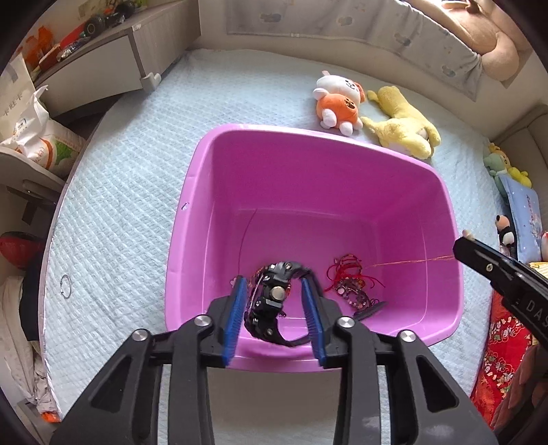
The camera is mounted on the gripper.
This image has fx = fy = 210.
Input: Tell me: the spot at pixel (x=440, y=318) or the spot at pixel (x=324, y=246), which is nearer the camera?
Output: The spot at pixel (x=440, y=318).
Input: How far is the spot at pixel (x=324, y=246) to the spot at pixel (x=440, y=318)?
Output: 24.6cm.
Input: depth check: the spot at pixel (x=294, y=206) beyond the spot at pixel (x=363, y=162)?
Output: Yep.
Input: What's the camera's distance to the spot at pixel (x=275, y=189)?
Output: 33.5cm.
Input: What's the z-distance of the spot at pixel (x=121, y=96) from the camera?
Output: 44.8cm.
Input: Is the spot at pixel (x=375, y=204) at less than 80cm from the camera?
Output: Yep.
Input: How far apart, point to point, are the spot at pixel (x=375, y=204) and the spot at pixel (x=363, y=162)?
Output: 12.0cm.
